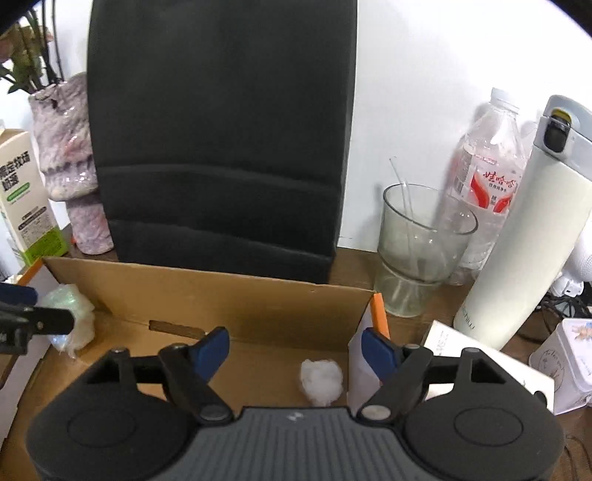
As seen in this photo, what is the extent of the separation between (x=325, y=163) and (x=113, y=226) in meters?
0.250

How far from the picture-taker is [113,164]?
21.5 centimetres

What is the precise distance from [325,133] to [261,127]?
0.144 feet

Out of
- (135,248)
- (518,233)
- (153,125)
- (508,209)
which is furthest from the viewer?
(135,248)

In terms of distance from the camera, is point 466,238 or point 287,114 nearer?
point 287,114

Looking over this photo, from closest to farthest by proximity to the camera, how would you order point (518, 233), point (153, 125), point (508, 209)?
1. point (518, 233)
2. point (153, 125)
3. point (508, 209)

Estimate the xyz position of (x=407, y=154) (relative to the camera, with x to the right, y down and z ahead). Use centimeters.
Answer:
(11.7, -12.1, 26.1)

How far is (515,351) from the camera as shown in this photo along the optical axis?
211mm

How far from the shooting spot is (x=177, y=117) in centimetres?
17.9

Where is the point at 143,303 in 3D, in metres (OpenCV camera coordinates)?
(-0.139, 0.032, 0.219)

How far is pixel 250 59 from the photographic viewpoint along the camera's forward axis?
0.140 meters

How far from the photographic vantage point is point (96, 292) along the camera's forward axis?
21.9cm

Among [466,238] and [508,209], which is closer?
[466,238]

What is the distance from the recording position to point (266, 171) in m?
0.188

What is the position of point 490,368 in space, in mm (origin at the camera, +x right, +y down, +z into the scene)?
(64, 34, 71)

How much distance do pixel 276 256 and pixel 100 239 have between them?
0.849 feet

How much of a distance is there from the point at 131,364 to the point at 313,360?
0.522 feet

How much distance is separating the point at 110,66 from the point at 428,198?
0.329 m

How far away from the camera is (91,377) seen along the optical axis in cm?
6.4

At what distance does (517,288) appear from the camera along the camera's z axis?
6.37 inches

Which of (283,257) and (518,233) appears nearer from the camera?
(518,233)

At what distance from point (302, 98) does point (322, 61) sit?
0.092 feet

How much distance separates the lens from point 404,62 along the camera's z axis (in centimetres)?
19.9
